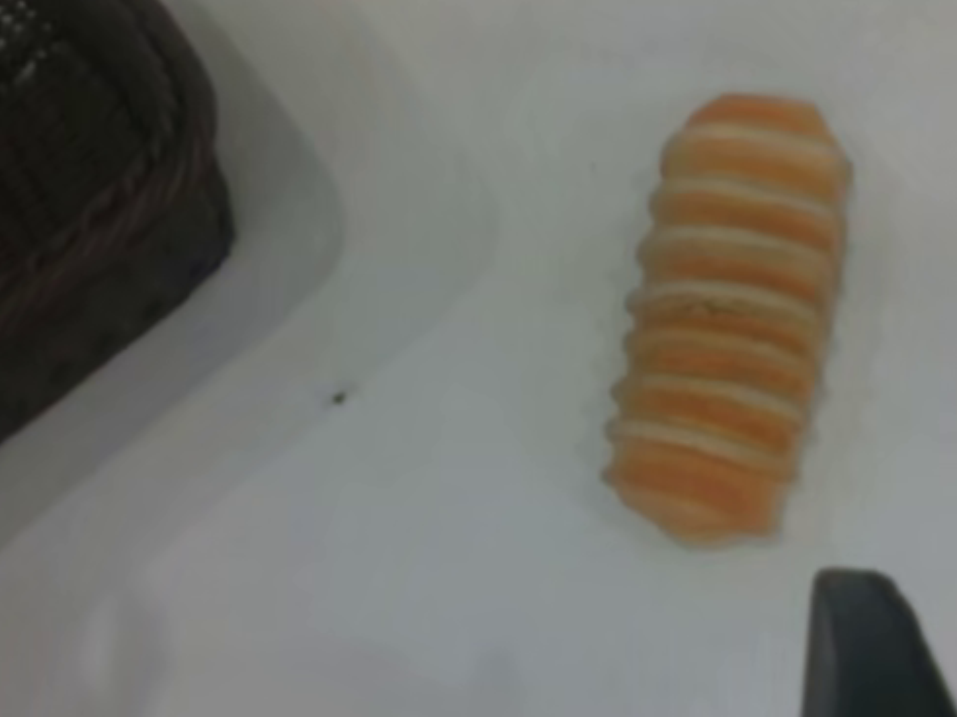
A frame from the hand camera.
Give your best guess for how wide the bread is. -> about 6.1 cm
In this picture, how far from the camera is the bread? -> about 35.6 cm
What's the span of the bread along its longest direction? -> about 14.8 cm
